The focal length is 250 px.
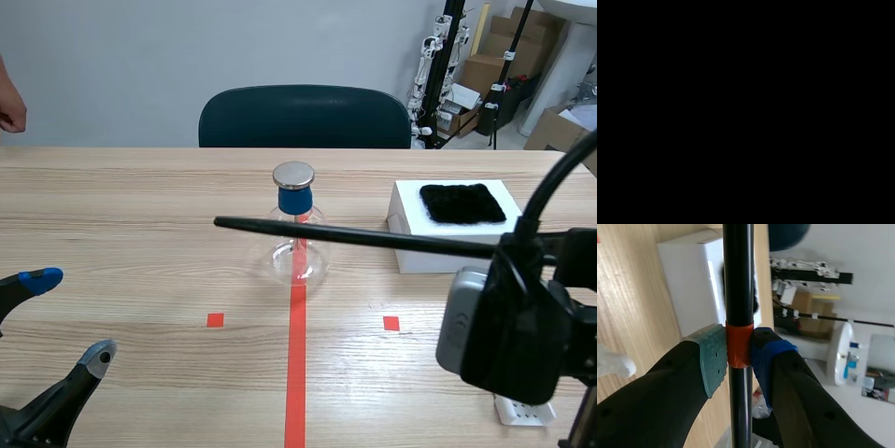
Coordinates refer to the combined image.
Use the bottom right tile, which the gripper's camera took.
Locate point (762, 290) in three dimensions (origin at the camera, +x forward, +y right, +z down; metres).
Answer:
(0.593, 0.041, -0.109)

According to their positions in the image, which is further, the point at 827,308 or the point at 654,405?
the point at 827,308

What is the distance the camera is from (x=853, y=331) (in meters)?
2.436

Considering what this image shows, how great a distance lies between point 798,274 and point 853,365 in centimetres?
108.1

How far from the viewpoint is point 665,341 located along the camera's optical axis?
36.0cm

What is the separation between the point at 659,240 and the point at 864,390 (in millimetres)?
2450

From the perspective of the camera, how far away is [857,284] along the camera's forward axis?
6.662 ft

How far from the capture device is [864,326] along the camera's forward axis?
2.397 meters

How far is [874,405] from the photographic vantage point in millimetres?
2272

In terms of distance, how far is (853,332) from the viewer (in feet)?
7.975

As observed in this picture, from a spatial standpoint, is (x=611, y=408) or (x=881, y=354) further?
(x=881, y=354)

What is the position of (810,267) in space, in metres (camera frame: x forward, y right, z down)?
(1.817, 0.483, -0.511)

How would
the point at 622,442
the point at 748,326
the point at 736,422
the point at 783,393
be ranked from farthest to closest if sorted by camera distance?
1. the point at 736,422
2. the point at 748,326
3. the point at 783,393
4. the point at 622,442

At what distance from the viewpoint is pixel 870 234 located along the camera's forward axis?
1518 millimetres

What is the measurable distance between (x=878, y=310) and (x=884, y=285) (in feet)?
1.450

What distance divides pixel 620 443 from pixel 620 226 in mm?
278

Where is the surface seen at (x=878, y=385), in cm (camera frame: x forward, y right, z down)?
(244.6, 133.4, 49.6)

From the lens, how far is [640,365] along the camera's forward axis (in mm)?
330

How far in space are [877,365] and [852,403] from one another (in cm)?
50.1

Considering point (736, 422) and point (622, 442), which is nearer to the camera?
point (622, 442)

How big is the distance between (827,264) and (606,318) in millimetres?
1899

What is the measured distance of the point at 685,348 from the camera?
0.094 metres

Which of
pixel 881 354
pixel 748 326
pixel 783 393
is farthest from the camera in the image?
pixel 881 354
